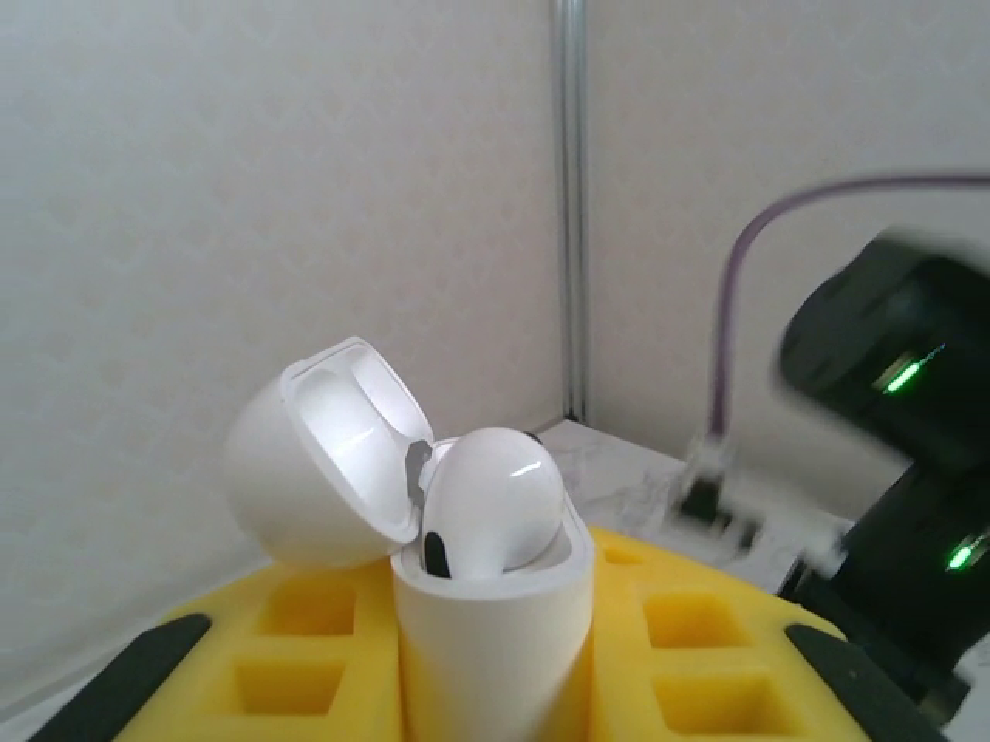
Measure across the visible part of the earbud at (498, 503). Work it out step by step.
Real span ≈ 1.5 cm
Endpoints: (424, 503), (563, 503)
Span in pixels = 563 − 424 = 139 px
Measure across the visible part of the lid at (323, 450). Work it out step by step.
Real span ≈ 2.1 cm
Endpoints: (283, 371), (376, 556)
Span in pixels = √((376 − 283)² + (556 − 371)²) = 207 px
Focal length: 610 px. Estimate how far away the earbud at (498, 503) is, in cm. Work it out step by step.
Depth = focal length × real span ÷ span in pixels = 610 × 1.5 ÷ 139 = 6.6 cm
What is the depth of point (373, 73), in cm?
63.6
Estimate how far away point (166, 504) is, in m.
0.59
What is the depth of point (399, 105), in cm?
66.9
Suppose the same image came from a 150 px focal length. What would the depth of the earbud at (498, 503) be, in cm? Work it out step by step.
Depth = focal length × real span ÷ span in pixels = 150 × 1.5 ÷ 139 = 1.6 cm
